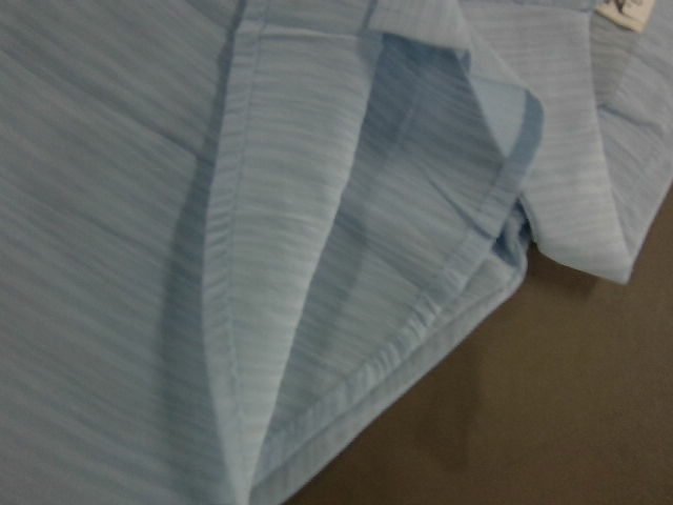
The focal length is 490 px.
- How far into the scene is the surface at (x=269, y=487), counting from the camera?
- 0.151 m.
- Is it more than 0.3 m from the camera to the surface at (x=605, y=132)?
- No.
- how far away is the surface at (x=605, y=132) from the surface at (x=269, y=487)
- 0.180 m.
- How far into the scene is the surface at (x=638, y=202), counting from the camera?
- 0.195 m.
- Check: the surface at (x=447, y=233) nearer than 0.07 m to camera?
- No.
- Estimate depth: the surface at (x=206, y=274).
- 0.149 m.
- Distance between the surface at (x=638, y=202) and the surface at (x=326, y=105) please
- 0.132 m.
